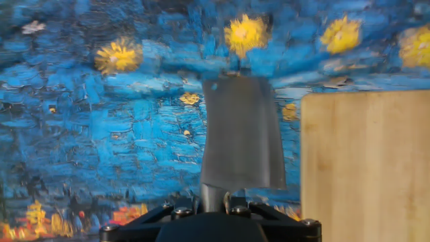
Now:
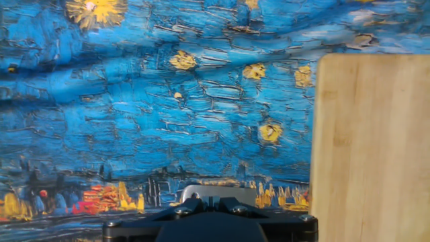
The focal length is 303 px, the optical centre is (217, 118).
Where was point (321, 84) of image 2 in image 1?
[304, 119]
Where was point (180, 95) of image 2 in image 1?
[188, 132]
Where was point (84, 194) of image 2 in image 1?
[114, 214]
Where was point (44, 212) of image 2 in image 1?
[82, 230]
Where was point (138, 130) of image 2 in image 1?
[155, 161]
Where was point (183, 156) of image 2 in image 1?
[192, 183]
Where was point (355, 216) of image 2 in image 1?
[341, 231]
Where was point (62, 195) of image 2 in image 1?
[96, 216]
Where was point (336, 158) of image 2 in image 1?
[321, 181]
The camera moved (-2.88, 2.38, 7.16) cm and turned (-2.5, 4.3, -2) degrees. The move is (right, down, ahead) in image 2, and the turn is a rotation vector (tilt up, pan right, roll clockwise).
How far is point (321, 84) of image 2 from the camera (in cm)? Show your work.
Same point in image 1: (304, 119)
Lens distortion: small
Corrected for the turn = (304, 119) rotated by (2.5, -4.3, 2) degrees = (280, 108)
Disparity in x = 280 - 321 = -41 px
Pixels from centre = 280 - 217 = 63 px
Depth = (focal length * move right - pixels from centre * move ahead) / disparity = (303 * (-2.88) - 63 * 7.16) / (-41) = (-872.64 - 451.08) / (-41) = -1323.72 / (-41) = 32.3 cm
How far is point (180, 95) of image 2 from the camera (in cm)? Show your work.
Same point in image 1: (188, 132)
Lens distortion: small
Corrected for the turn = (188, 132) rotated by (2.5, -4.3, 2) degrees = (165, 117)
Disparity in y = 117 - 95 = 22 px
Pixels from centre = 117 - 118 = -1 px
Depth = (focal length * move down - pixels from centre * move ahead) / disparity = (303 * 2.38 - (-1) * 7.16) / 22 = (721.14 - (-7.16)) / 22 = 728.3 / 22 = 33.1 cm
